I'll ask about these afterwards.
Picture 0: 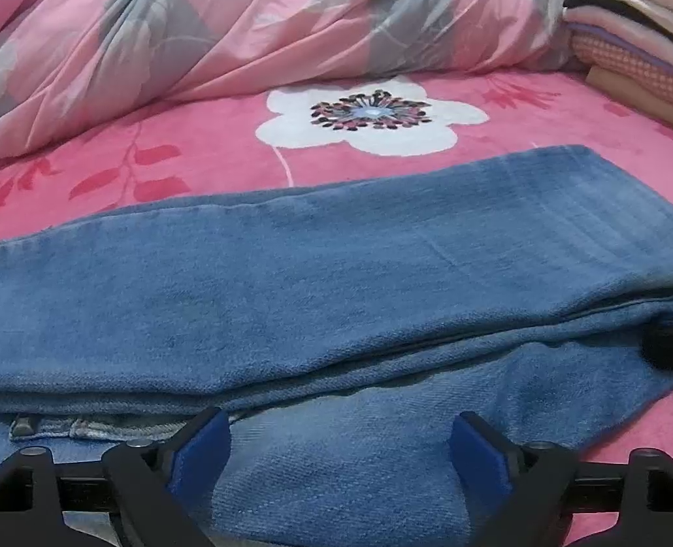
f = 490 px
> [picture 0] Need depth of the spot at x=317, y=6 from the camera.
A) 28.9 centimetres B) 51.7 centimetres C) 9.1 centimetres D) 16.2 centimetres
B) 51.7 centimetres
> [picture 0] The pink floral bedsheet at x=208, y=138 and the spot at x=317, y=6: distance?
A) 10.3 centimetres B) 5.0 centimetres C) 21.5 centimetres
C) 21.5 centimetres
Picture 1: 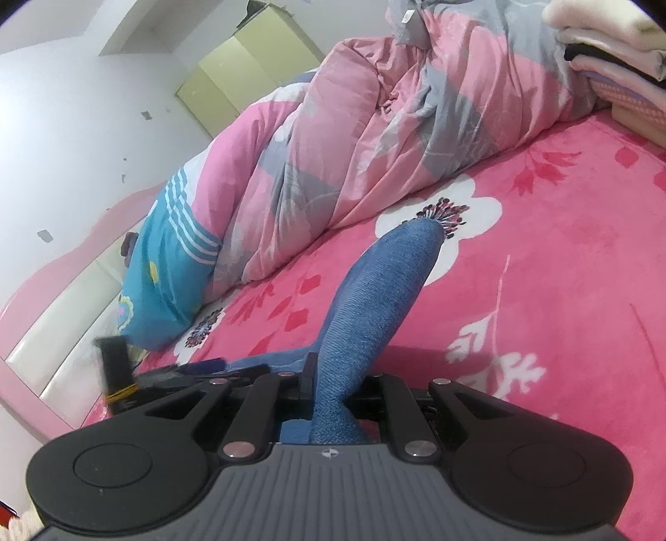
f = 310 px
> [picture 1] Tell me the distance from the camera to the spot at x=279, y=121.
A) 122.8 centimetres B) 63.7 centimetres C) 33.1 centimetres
B) 63.7 centimetres
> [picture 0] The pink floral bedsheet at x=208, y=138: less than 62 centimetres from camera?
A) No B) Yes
B) Yes
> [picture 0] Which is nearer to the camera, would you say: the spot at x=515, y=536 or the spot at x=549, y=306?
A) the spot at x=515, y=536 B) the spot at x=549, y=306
A) the spot at x=515, y=536
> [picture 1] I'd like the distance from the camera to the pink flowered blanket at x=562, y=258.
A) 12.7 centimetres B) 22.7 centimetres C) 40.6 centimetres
B) 22.7 centimetres
